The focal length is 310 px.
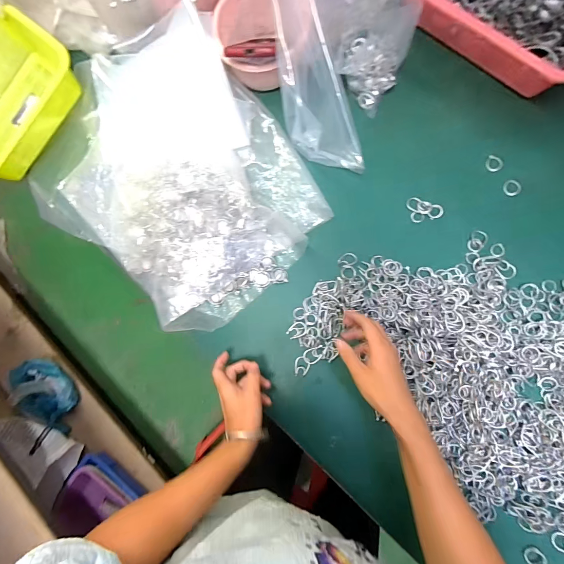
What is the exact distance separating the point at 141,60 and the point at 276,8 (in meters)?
0.270

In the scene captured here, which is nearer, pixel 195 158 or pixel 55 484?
pixel 195 158

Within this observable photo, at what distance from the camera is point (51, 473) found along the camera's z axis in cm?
89.0

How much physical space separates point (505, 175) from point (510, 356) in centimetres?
28.0

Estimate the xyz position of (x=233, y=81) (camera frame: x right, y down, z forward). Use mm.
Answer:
(-84, -324, 527)

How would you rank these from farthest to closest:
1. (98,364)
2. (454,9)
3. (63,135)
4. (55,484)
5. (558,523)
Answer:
(98,364) → (55,484) → (63,135) → (454,9) → (558,523)

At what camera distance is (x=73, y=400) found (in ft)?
3.244

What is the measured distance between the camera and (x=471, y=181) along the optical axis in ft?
1.755

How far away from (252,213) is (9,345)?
1170 millimetres

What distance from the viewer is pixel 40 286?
1277 millimetres

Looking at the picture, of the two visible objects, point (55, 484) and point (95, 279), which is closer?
point (55, 484)

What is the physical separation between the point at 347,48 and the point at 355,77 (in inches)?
1.73

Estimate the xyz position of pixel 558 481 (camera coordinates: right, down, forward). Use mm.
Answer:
(374, 276, 444)

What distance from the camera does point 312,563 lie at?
198mm

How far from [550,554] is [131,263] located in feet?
2.460

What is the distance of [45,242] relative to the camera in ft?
4.274

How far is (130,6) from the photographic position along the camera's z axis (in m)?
0.493

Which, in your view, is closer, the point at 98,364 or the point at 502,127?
the point at 502,127

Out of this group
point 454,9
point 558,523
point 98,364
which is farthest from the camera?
point 98,364

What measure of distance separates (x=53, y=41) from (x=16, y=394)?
101.3cm

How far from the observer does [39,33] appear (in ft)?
1.667

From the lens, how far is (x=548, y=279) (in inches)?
19.75

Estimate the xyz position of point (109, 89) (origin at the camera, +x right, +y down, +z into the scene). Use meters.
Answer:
(-0.307, -0.335, 0.546)
